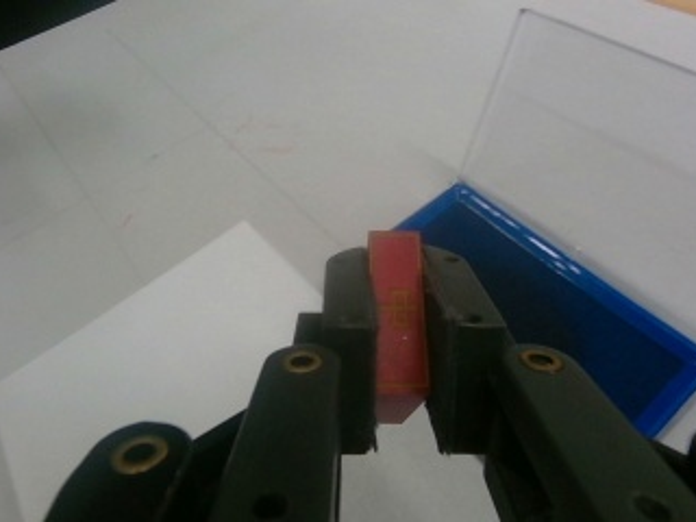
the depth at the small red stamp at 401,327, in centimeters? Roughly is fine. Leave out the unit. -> 9
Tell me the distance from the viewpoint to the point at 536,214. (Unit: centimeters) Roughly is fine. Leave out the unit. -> 24
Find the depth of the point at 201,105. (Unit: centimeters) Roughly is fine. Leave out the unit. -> 34
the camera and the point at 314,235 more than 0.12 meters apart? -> Yes.
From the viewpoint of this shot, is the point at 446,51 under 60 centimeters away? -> Yes.
